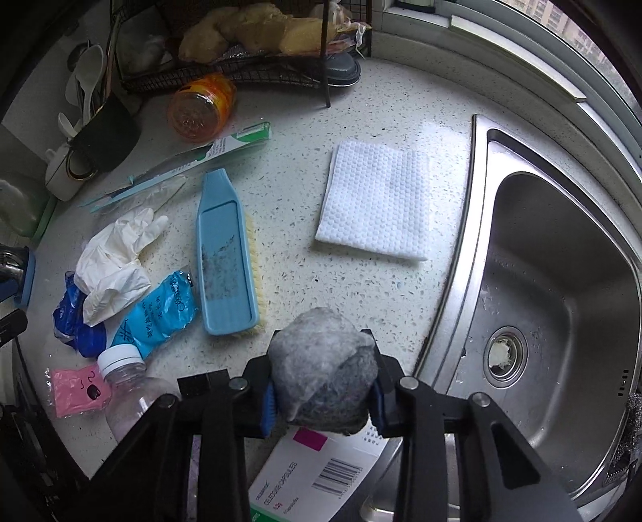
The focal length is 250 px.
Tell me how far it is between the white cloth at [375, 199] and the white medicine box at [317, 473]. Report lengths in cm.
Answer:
roughly 18.3 cm
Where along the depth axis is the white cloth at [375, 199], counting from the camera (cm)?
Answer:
roughly 16.7 cm
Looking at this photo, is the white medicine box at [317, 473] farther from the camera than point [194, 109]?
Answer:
no
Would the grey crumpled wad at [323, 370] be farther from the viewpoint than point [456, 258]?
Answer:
no
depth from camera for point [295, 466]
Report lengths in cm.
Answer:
roughly 10.8 cm
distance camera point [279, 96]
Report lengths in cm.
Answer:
roughly 21.5 cm
